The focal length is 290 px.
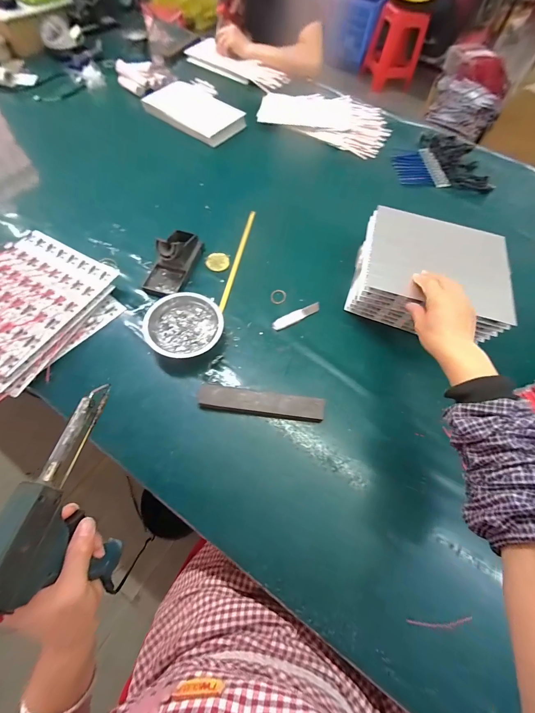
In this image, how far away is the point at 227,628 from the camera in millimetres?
390

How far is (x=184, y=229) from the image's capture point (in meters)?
0.68

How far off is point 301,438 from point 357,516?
0.435ft

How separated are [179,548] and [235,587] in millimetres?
684

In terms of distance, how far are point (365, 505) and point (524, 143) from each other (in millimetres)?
2295

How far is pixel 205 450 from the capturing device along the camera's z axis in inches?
17.19

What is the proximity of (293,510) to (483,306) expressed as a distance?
1.500 ft

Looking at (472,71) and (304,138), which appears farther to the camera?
(472,71)

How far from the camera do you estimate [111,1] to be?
977 millimetres

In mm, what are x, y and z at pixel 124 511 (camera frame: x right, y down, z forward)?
(-513, 556, 1027)

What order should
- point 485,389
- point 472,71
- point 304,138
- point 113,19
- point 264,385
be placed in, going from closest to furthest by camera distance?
point 485,389 → point 264,385 → point 304,138 → point 113,19 → point 472,71

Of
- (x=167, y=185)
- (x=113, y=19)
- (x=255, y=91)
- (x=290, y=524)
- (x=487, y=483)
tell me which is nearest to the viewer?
(x=487, y=483)

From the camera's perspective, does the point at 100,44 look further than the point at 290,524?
Yes

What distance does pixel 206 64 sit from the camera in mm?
972

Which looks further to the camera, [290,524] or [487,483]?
[290,524]

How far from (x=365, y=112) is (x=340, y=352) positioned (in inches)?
31.63

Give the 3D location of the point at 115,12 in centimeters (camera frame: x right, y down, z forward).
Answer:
(-53.0, -120.0, 99.7)

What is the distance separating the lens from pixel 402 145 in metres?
0.81

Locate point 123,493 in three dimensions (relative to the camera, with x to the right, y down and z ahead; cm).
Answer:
(-52.6, 50.2, 104.7)

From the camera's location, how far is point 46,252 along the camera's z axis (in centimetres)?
53.6

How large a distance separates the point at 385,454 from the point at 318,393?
142 millimetres

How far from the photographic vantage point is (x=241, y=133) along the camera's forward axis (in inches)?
31.41

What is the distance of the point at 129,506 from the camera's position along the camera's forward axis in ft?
3.41
